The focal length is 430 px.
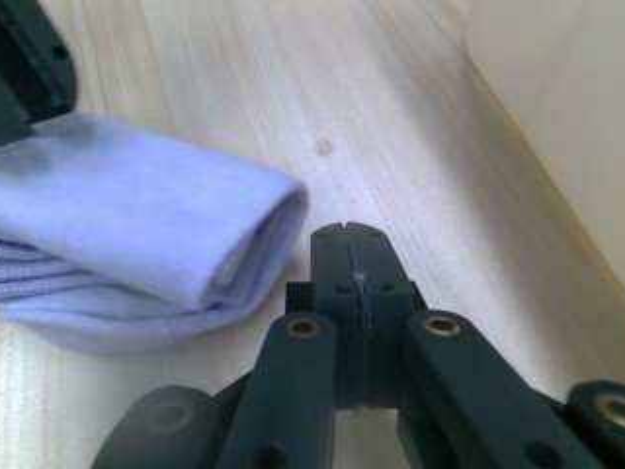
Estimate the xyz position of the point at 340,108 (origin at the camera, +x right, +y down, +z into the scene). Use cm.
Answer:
(0.9, -4.2, 14.0)

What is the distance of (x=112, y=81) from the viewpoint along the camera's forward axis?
15.2cm

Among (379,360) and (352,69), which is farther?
(352,69)

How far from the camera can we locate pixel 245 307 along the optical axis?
10.5 cm

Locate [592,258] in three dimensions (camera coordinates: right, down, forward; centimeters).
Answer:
(7.5, 0.7, 11.3)

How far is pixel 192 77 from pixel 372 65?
6.4 cm

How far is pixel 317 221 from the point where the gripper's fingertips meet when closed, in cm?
1.7

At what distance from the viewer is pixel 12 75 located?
0.277 ft

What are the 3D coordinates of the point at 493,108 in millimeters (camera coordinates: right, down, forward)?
(58, -41, 137)

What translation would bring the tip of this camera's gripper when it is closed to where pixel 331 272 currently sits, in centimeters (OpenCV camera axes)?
(-0.4, -0.2, -3.6)

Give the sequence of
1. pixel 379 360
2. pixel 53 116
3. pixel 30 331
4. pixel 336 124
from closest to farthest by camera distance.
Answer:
pixel 379 360, pixel 53 116, pixel 30 331, pixel 336 124

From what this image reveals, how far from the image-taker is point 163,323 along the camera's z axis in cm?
10.0

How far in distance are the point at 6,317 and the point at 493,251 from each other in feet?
0.408

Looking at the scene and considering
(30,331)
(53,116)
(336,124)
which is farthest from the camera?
(336,124)

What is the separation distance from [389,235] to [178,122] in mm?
80

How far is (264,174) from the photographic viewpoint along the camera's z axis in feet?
0.304

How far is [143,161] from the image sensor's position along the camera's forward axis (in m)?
0.091

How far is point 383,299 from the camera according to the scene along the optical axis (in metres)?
0.068

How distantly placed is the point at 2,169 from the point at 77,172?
0.015m

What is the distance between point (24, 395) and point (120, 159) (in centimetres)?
6.6

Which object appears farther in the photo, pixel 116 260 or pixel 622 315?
pixel 622 315

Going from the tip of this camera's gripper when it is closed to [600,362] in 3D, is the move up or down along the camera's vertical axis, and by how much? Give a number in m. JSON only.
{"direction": "down", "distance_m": 0.022}

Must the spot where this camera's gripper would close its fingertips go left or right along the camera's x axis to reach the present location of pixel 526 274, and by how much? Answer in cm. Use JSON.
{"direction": "right", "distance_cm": 4.9}

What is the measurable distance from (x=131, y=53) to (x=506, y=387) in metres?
0.164

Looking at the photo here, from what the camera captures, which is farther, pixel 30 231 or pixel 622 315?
pixel 622 315

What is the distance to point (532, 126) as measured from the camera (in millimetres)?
124

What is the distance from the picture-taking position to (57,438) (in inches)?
3.93
